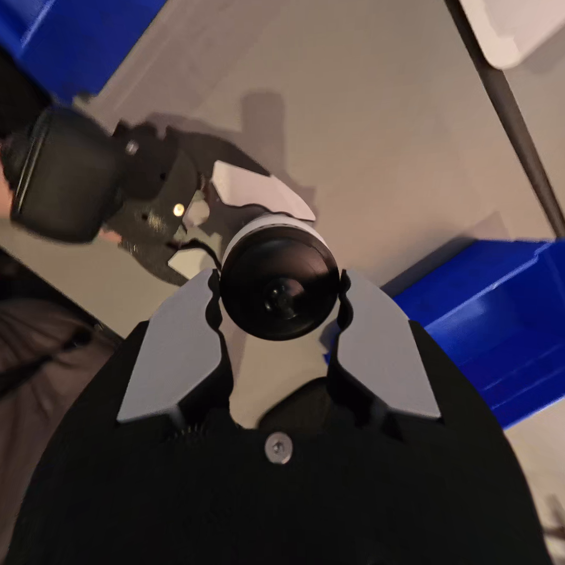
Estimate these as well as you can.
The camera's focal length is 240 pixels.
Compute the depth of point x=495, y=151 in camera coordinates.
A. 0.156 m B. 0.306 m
B.
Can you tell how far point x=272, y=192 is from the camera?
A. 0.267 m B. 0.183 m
B.
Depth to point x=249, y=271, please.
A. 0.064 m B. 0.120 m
B.
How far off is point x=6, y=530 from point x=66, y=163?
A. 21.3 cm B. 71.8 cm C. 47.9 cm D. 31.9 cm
C.
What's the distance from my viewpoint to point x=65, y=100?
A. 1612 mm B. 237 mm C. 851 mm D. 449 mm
B.
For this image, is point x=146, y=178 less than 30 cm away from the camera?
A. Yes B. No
A.
